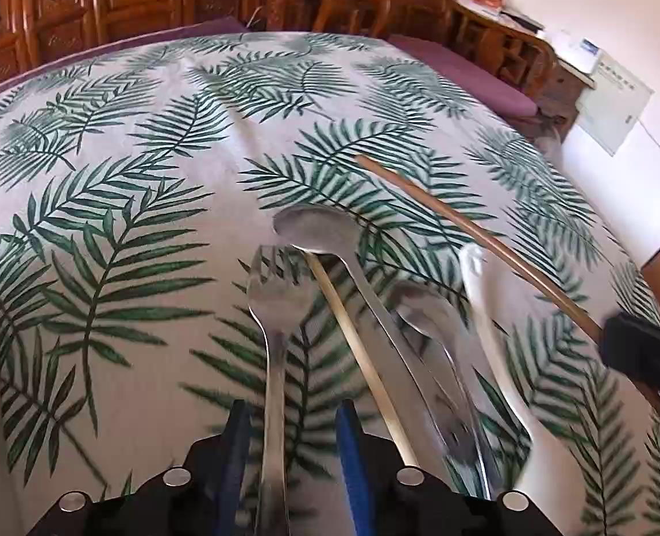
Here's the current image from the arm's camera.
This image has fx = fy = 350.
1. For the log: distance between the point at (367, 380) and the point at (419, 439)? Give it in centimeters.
3.4 centimeters
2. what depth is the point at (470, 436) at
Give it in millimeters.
136 millimeters
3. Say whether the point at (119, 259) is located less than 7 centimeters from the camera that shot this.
No
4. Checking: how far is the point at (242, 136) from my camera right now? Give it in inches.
9.4 inches
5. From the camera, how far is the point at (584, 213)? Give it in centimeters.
30.6 centimeters
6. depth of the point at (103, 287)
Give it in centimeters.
14.4 centimeters
